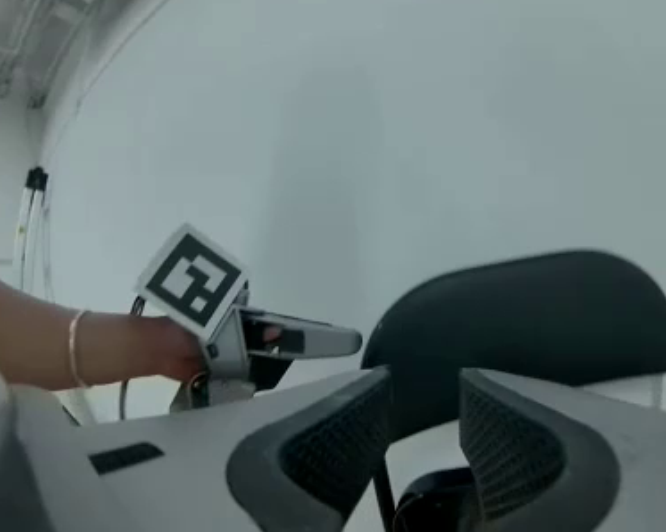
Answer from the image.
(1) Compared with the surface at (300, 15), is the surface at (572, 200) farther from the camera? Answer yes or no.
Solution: No.
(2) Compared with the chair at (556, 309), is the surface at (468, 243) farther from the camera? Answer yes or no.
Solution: Yes.
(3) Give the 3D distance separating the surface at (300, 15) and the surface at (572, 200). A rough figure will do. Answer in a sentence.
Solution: A string stretched from the surface at (300, 15) to the surface at (572, 200) would measure 596 millimeters.
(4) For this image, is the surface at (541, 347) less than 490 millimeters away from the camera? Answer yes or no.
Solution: Yes.
